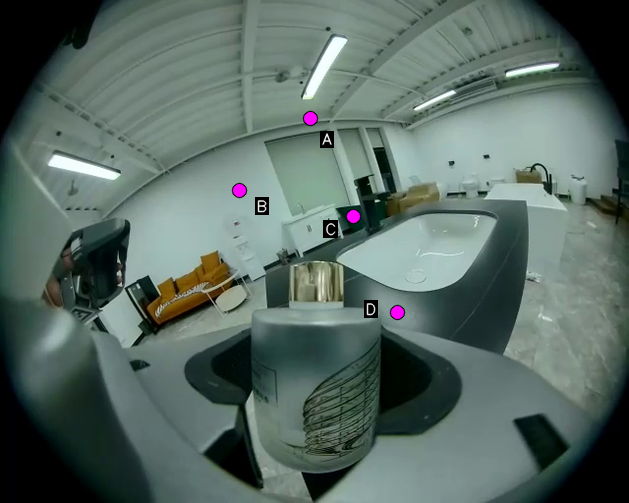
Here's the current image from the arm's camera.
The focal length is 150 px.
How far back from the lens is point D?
0.17 m
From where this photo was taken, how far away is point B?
2.65 m
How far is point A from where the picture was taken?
2.62 m
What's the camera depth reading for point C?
3.08 m
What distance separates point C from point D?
3.11 m
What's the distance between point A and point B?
2.22 m
